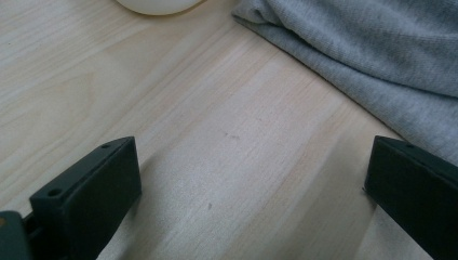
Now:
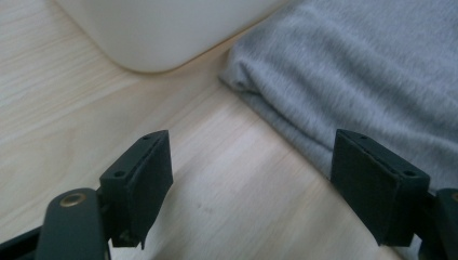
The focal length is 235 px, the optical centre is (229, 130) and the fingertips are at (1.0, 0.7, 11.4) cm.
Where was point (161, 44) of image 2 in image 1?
out of view
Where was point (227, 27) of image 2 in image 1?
out of view
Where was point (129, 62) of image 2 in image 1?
[139, 6]
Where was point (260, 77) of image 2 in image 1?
[278, 2]
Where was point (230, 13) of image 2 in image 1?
out of view
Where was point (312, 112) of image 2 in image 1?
[336, 33]
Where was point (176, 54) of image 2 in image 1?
out of view
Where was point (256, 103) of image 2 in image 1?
[275, 34]
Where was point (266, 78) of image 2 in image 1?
[284, 3]
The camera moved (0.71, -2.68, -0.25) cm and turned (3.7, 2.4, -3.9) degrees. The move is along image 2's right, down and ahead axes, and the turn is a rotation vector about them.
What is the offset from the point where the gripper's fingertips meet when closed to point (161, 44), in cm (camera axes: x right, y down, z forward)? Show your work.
Match in image 1: out of view, so can't triangulate
Depth by eye ≈ 12.4 cm
Right of the camera = (x - centre x) × depth / focal length = (161 - 229) × 12.4 / 235 = -3.6 cm
Down from the camera = (y - centre y) × depth / focal length = (44 - 130) × 12.4 / 235 = -4.5 cm
Offset = (right, down, depth) - fingertips = (-3.6, -4.5, 12.4) - (1.0, 0.7, 11.4) = (-4.6, -5.2, 1.0) cm
Would the fingertips close on that exact spot? no
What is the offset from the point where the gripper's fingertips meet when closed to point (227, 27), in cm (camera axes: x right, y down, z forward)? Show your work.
Match in image 1: out of view, so can't triangulate
Depth by eye ≈ 15.0 cm
Right of the camera = (x - centre x) × depth / focal length = (227 - 229) × 15.0 / 235 = -0.1 cm
Down from the camera = (y - centre y) × depth / focal length = (27 - 130) × 15.0 / 235 = -6.6 cm
Offset = (right, down, depth) - fingertips = (-0.1, -6.6, 15.0) - (1.0, 0.7, 11.4) = (-1.1, -7.3, 3.6) cm
Would the fingertips close on that exact spot? no
